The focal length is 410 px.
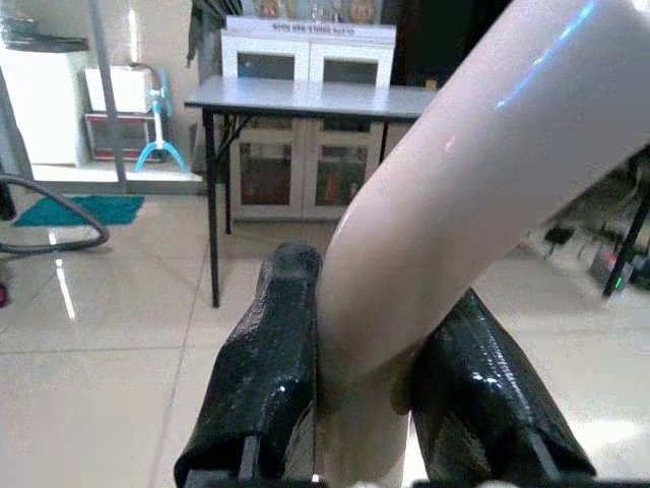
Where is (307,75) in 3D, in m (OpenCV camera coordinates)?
(-0.065, -0.586, 1.506)

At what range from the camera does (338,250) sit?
6.4cm

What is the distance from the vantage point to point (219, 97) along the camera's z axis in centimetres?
108.9

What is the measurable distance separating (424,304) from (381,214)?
0.01 m

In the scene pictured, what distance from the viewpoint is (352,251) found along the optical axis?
0.06 metres

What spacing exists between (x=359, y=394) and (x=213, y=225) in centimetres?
112.3

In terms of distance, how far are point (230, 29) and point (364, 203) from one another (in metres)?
1.56

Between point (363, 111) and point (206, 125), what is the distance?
40.4 centimetres

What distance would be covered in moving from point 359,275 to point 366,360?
1.5 cm

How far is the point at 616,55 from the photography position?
0.211 ft

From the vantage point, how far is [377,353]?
0.209ft

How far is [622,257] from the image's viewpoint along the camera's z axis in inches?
54.69

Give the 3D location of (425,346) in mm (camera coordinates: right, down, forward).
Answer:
(16, 17, 64)

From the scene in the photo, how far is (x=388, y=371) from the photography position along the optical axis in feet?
0.22

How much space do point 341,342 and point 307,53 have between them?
156.4cm

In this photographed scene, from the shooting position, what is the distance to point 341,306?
0.06 m

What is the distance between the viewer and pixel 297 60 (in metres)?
1.48

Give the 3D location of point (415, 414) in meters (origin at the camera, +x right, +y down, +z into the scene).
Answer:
(0.015, 0.029, 0.068)
